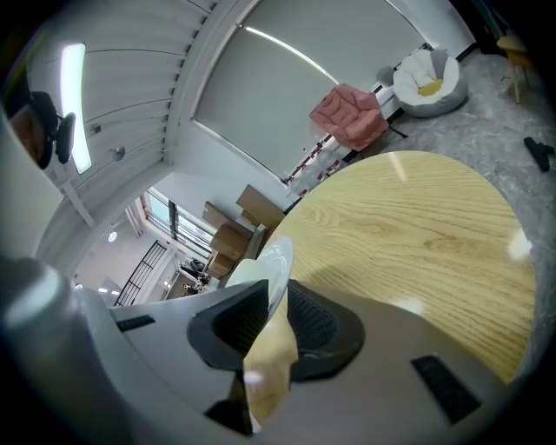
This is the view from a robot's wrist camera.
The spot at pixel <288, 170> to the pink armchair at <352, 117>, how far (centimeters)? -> around 122.0cm
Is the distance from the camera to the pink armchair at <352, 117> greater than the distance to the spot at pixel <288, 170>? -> no
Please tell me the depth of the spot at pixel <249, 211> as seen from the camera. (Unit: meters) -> around 2.701m
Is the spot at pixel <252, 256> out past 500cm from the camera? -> no
